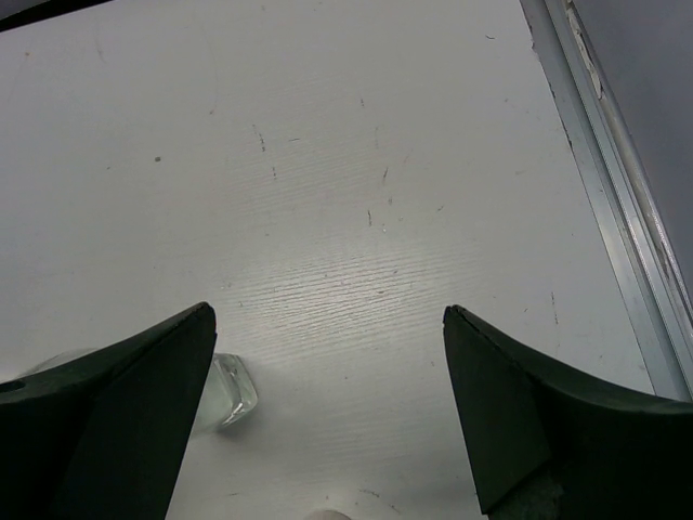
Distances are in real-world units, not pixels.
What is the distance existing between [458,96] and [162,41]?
32.8cm

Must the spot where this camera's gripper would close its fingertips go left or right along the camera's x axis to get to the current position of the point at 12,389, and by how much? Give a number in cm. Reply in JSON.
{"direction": "left", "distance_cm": 5.3}

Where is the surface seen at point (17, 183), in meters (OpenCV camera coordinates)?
(-0.354, -0.089, 0.451)

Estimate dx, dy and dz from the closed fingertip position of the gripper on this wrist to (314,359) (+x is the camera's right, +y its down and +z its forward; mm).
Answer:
(-21, 63, 216)

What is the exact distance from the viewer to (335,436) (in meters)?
0.349

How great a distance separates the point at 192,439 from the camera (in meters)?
0.365

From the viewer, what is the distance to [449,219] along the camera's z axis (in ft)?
1.231

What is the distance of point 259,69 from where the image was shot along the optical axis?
0.438 m

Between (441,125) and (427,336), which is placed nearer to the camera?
(427,336)

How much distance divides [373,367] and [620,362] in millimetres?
196

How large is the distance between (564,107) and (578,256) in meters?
0.140

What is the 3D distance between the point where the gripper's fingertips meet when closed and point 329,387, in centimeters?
22.6

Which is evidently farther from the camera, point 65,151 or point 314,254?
point 65,151

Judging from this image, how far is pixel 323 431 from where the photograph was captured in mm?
351

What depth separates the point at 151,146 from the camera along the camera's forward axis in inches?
17.20

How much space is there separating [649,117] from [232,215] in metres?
0.388

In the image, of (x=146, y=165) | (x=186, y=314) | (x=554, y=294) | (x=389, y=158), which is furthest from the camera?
(x=146, y=165)

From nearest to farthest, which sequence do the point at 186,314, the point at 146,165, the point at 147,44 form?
1. the point at 186,314
2. the point at 146,165
3. the point at 147,44

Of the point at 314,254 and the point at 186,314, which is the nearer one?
the point at 186,314

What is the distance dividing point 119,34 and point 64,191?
0.628 ft

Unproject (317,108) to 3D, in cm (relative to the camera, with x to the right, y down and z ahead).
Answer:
(-2.9, -15.6, 41.9)

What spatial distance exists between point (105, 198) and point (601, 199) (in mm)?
473

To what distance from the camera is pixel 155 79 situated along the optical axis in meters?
0.455

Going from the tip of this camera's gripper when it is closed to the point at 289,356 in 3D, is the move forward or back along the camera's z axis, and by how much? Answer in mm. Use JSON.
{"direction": "forward", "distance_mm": 220}

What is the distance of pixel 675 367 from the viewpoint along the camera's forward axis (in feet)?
1.112

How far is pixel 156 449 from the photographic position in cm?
10.4

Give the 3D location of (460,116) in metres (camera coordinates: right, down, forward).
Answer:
(0.107, -0.140, 0.395)
